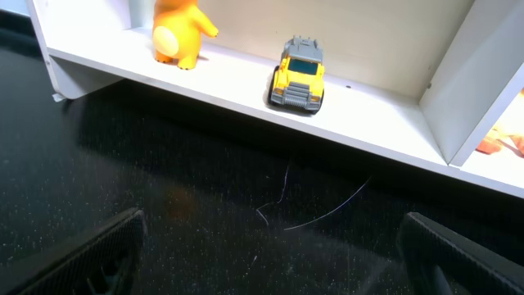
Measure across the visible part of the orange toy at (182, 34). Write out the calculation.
Actual size ≈ 8.5 cm
Opposite edges: (153, 34), (217, 34)
Apparent size = 217 - 153 = 64 px
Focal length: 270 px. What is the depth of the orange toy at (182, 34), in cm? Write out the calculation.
Distance from the camera = focal length · actual size / apparent size = 270 · 8.5 / 64 = 35.9 cm
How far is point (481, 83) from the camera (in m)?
0.267
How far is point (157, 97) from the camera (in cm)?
48.8
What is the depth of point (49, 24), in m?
0.362
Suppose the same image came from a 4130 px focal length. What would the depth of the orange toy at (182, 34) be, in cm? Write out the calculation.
Distance from the camera = focal length · actual size / apparent size = 4130 · 8.5 / 64 = 548.5 cm
